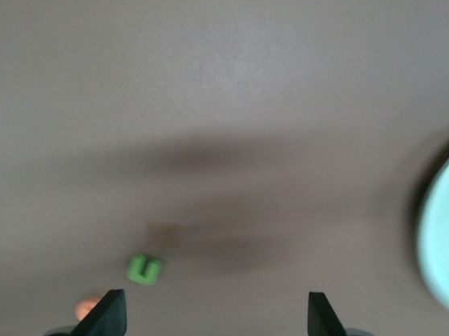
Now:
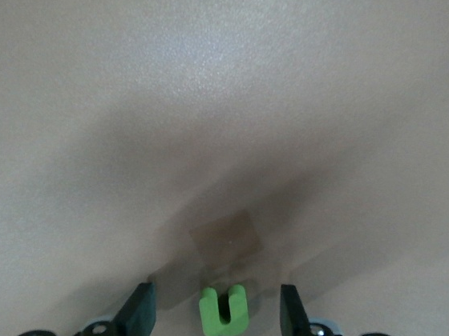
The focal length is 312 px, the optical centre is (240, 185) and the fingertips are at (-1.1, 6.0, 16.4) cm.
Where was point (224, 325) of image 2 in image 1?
[142, 277]
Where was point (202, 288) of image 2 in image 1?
[135, 252]
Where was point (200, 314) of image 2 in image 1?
[129, 265]
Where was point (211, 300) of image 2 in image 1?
[138, 260]
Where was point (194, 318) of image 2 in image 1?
[123, 265]
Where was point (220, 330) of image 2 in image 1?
[138, 279]
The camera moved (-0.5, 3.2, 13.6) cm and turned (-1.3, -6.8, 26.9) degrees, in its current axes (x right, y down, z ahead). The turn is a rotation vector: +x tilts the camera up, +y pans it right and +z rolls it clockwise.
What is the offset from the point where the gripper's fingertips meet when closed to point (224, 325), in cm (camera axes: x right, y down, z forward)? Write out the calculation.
Match in image 1: (142, 277)
Lens distortion: small
Without the rotation = (142, 277) rotated by (1.3, 6.8, -26.9) degrees = (229, 293)
Shift in y = 293 − 325 = -32 px
Pixels from centre = 293 − 185 = 108 px
Depth = (focal length × move down − pixels from centre × move ahead) ÷ shift = (312 × 3.2 − 108 × 13.6) ÷ (-32) = (998.4 − 1468.8) ÷ (-32) = -470.4 ÷ (-32) = 14.7 cm
Right of the camera = (x − centre x) × depth ÷ focal length = (224 − 240) × 14.7 ÷ 312 = -0.8 cm
Down from the camera = (y − centre y) × depth ÷ focal length = (325 − 185) × 14.7 ÷ 312 = 6.6 cm
From the fingertips = (right, down, depth) − fingertips = (-0.8, 6.6, 14.7) − (-1.1, 6.0, 16.4) = (0.3, 0.6, -1.7) cm
Between the fingers? yes
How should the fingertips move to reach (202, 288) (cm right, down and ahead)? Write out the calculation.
Match in image 1: (135, 252)
Lens distortion: small, but the parallax is too slight for a reliable depth
Depth ≈ 15.6 cm
Right of the camera = (x − centre x) × depth ÷ focal length = (202 − 240) × 15.6 ÷ 312 = -1.9 cm
Down from the camera = (y − centre y) × depth ÷ focal length = (288 − 185) × 15.6 ÷ 312 = 5.1 cm
From the fingertips = (right, down, depth) − fingertips = (-1.9, 5.1, 15.6) − (-1.1, 6.0, 16.4) = (-0.8, -0.9, -0.8) cm
Between the fingers? yes
